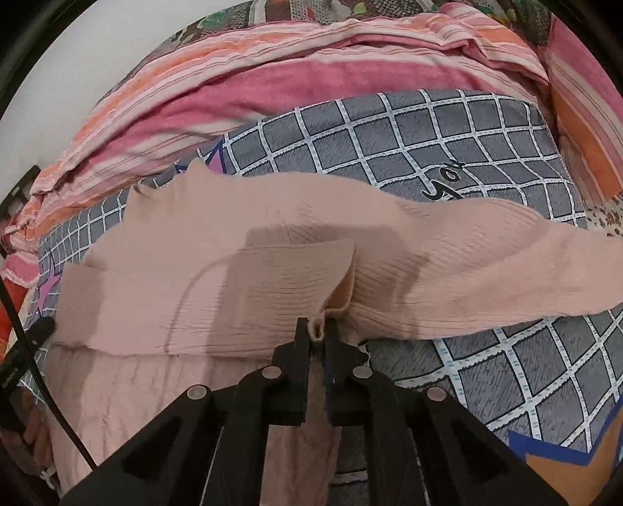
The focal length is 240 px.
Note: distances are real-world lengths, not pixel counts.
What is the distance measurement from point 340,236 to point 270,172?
11.5 cm

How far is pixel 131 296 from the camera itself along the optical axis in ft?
0.538

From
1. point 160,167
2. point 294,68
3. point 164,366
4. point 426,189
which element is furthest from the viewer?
point 160,167

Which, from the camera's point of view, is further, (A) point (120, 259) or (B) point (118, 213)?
(B) point (118, 213)

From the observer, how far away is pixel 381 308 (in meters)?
0.123

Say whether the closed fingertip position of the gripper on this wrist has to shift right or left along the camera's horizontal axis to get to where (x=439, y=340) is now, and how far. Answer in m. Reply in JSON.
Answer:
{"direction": "right", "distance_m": 0.061}

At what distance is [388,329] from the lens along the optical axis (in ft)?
0.371

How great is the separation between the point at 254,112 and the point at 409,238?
0.210 meters

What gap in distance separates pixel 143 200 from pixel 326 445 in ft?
1.039

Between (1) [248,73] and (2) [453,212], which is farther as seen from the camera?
(1) [248,73]

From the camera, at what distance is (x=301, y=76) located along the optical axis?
0.197 meters

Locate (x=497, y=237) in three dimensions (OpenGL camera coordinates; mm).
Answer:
(107, 17, -112)

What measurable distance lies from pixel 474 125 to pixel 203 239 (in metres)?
0.286

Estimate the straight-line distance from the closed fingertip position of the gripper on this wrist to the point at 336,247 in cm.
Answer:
5.1

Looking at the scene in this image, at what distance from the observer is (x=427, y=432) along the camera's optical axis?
5.3 cm

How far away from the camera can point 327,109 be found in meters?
0.198

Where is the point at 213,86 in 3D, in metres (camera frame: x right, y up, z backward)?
(-0.118, 0.206, -0.201)

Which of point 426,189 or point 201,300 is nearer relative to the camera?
point 201,300

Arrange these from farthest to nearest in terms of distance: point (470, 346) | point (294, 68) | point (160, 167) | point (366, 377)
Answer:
point (160, 167)
point (294, 68)
point (470, 346)
point (366, 377)

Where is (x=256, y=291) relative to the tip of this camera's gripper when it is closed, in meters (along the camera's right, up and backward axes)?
(-0.037, 0.021, -0.012)

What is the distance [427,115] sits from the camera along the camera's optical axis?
18.3 centimetres

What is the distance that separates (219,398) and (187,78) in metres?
0.318

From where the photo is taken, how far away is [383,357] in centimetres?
11.2

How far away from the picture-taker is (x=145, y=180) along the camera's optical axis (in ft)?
0.850

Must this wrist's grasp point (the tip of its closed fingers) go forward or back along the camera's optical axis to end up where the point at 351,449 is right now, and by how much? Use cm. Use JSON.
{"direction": "back", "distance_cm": 4.7}

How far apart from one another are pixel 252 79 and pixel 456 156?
0.739 feet

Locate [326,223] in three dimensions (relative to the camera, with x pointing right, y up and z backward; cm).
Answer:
(0.7, 3.0, -16.9)
